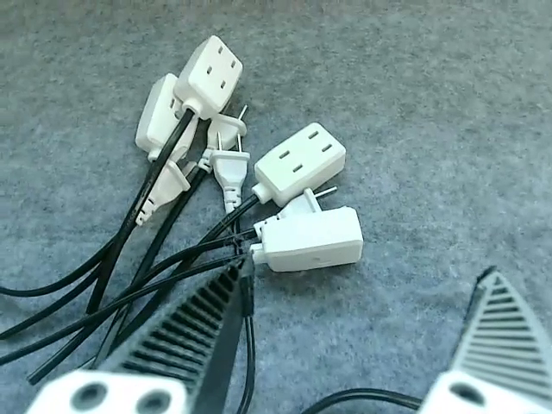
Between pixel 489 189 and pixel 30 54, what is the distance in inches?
14.89

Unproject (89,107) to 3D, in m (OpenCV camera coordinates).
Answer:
(-0.150, -0.080, 0.311)

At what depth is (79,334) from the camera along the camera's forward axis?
214mm

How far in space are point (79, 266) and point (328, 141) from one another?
0.569ft

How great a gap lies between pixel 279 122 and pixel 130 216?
12.2 cm

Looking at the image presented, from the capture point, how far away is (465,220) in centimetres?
24.2

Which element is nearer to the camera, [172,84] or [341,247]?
[341,247]

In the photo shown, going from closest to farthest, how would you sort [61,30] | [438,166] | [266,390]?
[266,390] < [438,166] < [61,30]

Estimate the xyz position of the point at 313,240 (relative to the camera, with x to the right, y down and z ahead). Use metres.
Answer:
(0.018, 0.016, 0.200)

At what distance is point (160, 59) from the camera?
325mm

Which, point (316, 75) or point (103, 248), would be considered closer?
point (103, 248)

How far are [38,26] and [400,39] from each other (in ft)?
1.038

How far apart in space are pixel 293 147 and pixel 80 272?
144mm

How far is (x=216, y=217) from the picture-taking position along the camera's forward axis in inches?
10.00

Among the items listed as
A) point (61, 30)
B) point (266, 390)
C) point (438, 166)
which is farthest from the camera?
point (61, 30)

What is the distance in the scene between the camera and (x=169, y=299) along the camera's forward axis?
22.9cm

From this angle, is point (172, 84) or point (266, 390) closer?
point (266, 390)

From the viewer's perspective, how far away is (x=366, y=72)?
29.9cm

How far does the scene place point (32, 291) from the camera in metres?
0.227

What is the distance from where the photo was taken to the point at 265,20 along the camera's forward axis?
13.14 inches

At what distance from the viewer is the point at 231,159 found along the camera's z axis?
0.254m

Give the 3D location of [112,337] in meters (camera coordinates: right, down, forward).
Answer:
(-0.092, 0.072, 0.217)

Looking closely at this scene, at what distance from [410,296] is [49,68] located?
332 mm
